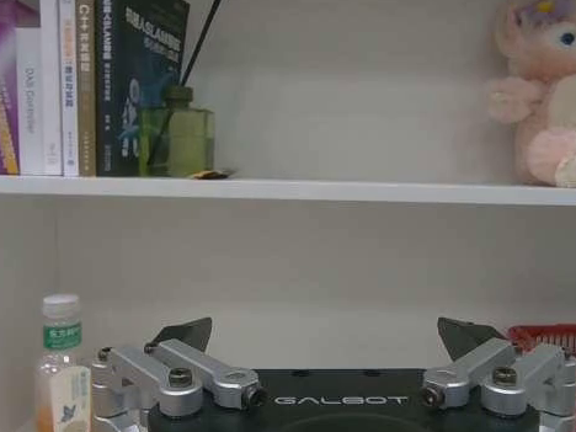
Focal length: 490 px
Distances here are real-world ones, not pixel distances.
The distance from point 220,6 to point 223,27 is 1.2 in.
The distance from point 124,259 to point 251,159 is 10.0 in.
The distance from point 495,300 to point 115,36 is 26.5 in.
